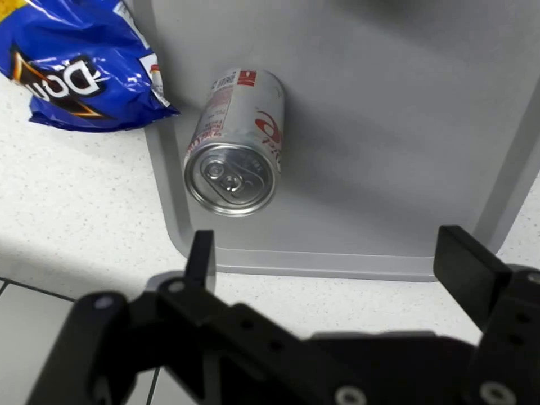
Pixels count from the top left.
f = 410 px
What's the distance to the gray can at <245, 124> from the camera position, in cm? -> 23.0
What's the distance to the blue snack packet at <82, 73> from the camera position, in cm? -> 26.0
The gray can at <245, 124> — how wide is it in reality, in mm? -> 53
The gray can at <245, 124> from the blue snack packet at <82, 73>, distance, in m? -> 0.114
